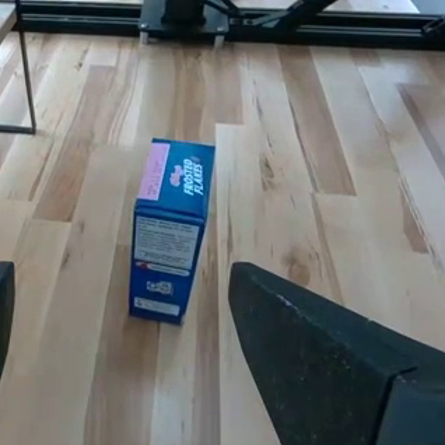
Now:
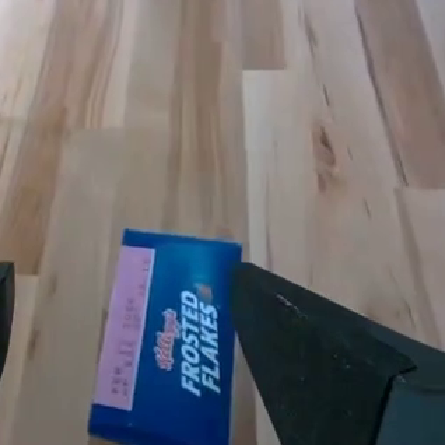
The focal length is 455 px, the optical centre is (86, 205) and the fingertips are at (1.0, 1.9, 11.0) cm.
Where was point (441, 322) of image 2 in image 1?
[337, 264]
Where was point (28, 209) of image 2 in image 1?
[65, 185]
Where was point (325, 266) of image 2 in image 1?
[265, 230]
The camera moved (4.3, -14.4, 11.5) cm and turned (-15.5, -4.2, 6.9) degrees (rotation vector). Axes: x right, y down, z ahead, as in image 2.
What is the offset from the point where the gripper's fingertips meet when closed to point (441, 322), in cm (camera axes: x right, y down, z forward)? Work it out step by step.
Same point in image 1: (337, 264)
Lens distortion: small
Without the rotation = (337, 264) rotated by (15.5, 4.2, -6.9) degrees = (384, 106)
Shift in y = 106 - 322 = -216 px
Pixels from centre = 106 - 205 = -99 px
Depth = (focal length * move down - pixels from centre * move ahead) / shift = (455 * (-14.4) - (-99) * 11.5) / (-216) = (-6552 - (-1138.5)) / (-216) = -5413.5 / (-216) = 25.1 cm
Right of the camera ≈ 19.9 cm
Down from the camera ≈ 6.5 cm
From the fingertips = (right, down, depth) - fingertips = (19.9, 6.5, 25.1) - (1.0, 1.9, 11.0) = (18.9, 4.6, 14.1) cm
Would the fingertips close on that exact spot? no
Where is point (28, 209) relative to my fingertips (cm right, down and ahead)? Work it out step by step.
Same point in image 1: (65, 185)
Lens distortion: small
Without the rotation = (65, 185) rotated by (15.5, 4.2, -6.9) degrees = (88, 58)
Shift in y = 58 - 209 = -151 px
Pixels from centre = 58 - 205 = -147 px
Depth = (focal length * move down - pixels from centre * move ahead) / shift = (455 * (-14.4) - (-147) * 11.5) / (-151) = (-6552 - (-1690.5)) / (-151) = -4861.5 / (-151) = 32.2 cm
Right of the camera = (x - centre x) * depth / focal length = (28 - 86) * 32.2 / 455 = -4.1 cm
Down from the camera = (y - centre y) * depth / focal length = (209 - 205) * 32.2 / 455 = 0.3 cm
From the fingertips = (right, down, depth) - fingertips = (-4.1, 0.3, 32.2) - (1.0, 1.9, 11.0) = (-5.1, -1.6, 21.2) cm
Would the fingertips close on that exact spot? no
